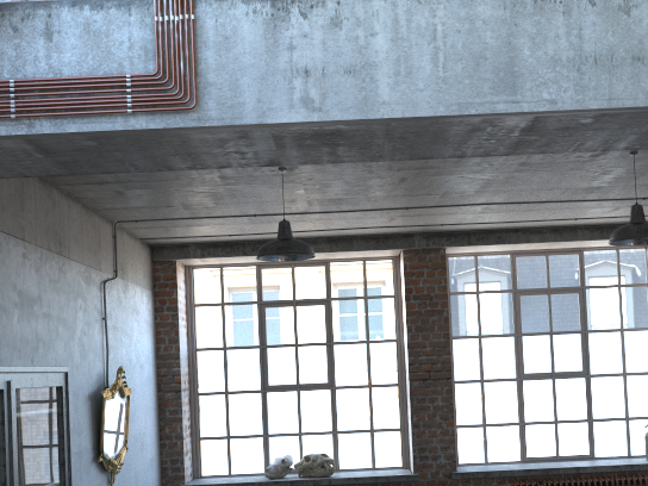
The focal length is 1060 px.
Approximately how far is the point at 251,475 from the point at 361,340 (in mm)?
2343

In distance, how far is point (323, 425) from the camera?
14122 mm

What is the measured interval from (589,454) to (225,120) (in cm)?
1019

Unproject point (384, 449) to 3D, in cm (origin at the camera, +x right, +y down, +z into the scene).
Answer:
(81, 278, 1406)

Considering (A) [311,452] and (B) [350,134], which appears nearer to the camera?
(B) [350,134]

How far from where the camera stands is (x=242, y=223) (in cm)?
1199

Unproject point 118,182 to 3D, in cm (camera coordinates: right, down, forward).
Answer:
(-177, -51, 926)

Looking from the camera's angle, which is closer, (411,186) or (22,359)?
(22,359)

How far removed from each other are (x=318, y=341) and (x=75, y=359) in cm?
521

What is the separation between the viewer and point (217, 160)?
614 centimetres

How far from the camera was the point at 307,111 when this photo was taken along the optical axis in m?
5.30

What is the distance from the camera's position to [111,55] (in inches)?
211

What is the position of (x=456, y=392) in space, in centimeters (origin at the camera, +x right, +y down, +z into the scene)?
(180, 202, 1414)

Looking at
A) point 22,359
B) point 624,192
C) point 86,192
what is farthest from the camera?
point 624,192

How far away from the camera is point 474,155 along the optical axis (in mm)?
6307

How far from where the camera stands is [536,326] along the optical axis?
14213 millimetres

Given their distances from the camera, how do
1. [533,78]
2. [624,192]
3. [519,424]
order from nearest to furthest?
[533,78]
[624,192]
[519,424]

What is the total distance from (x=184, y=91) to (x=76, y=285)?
486 cm

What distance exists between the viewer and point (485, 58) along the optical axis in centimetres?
531

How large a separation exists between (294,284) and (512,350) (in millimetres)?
3090

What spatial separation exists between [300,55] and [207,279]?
930 centimetres

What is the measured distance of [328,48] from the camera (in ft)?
17.5
